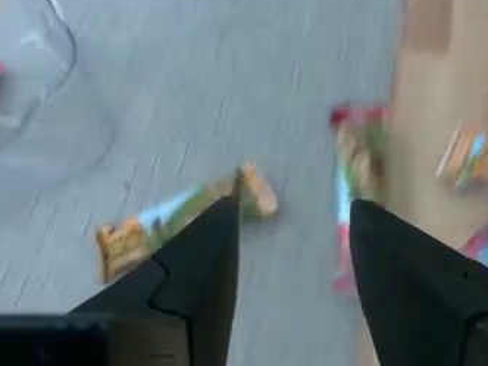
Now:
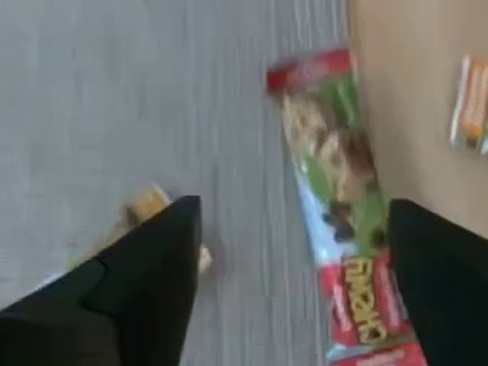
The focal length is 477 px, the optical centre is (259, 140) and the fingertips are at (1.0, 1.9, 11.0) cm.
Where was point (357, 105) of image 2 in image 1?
[382, 141]
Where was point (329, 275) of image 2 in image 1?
[343, 229]
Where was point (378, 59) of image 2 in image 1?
[402, 124]
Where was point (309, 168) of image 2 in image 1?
[345, 166]
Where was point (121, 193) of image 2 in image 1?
[235, 160]
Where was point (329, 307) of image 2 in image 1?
[340, 245]
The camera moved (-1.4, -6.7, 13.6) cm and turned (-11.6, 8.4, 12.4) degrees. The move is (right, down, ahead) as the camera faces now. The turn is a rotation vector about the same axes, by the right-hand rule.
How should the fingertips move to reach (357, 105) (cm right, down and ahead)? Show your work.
In image 1: (382, 141)
Lens distortion: small
Without the rotation = (382, 141) rotated by (11.6, -8.4, -12.4) degrees = (299, 26)
Parallax in y = 26 - 105 = -79 px
Pixels from centre = 26 - 140 = -114 px
Depth = (focal length · move down - pixels from centre · move ahead) / parallax = (477 · (-6.7) - (-114) · 13.6) / (-79) = (-3195.9 - (-1550.4)) / (-79) = -1645.5 / (-79) = 20.8 cm
Right of the camera = (x - centre x) · depth / focal length = (357 - 259) · 20.8 / 477 = 4.3 cm
Down from the camera = (y - centre y) · depth / focal length = (105 - 140) · 20.8 / 477 = -1.5 cm
Offset = (right, down, depth) - fingertips = (4.3, -1.5, 20.8) - (1.0, 1.9, 11.0) = (3.3, -3.4, 9.8) cm
Is that point where the fingertips would close? no
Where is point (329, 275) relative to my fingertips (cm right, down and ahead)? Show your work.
In image 1: (343, 229)
Lens distortion: small
Without the rotation = (343, 229) rotated by (11.6, -8.4, -12.4) degrees = (278, 119)
Parallax in y = 119 - 275 = -156 px
Pixels from centre = 119 - 140 = -21 px
Depth = (focal length · move down - pixels from centre · move ahead) / parallax = (477 · (-6.7) - (-21) · 13.6) / (-156) = (-3195.9 - (-285.6)) / (-156) = -2910.3 / (-156) = 18.7 cm
Right of the camera = (x - centre x) · depth / focal length = (329 - 259) · 18.7 / 477 = 2.7 cm
Down from the camera = (y - centre y) · depth / focal length = (275 - 140) · 18.7 / 477 = 5.3 cm
Offset = (right, down, depth) - fingertips = (2.7, 5.3, 18.7) - (1.0, 1.9, 11.0) = (1.7, 3.4, 7.7) cm
Is that point where the fingertips would close? no
